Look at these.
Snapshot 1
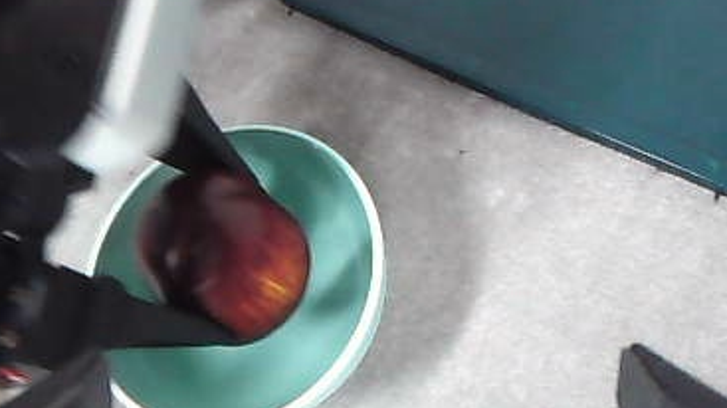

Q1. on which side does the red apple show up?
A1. Left.

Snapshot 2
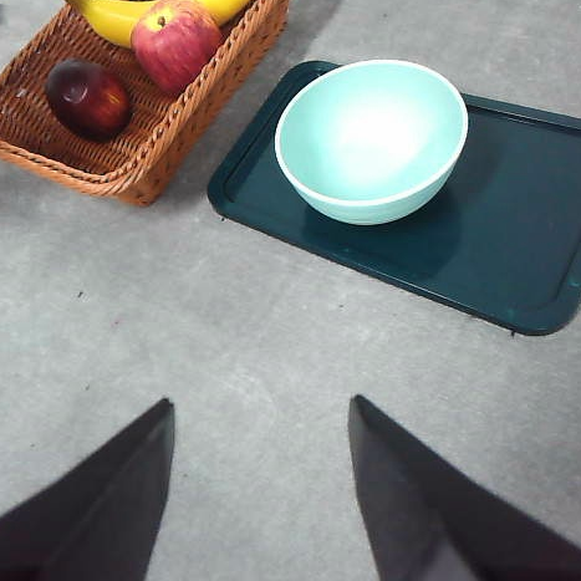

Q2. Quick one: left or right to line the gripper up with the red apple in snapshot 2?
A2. Left.

